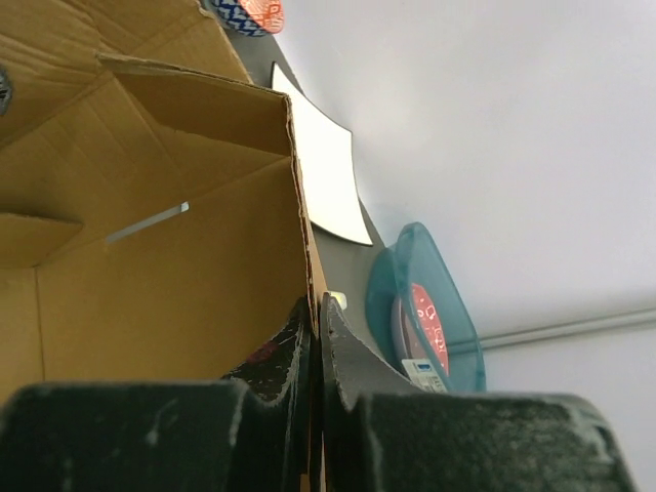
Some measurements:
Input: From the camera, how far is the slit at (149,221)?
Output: 7.8 in
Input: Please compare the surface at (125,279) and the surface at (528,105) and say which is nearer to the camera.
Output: the surface at (125,279)
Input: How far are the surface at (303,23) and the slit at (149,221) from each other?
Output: 20.9 in
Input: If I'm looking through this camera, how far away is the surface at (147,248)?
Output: 7.8 in
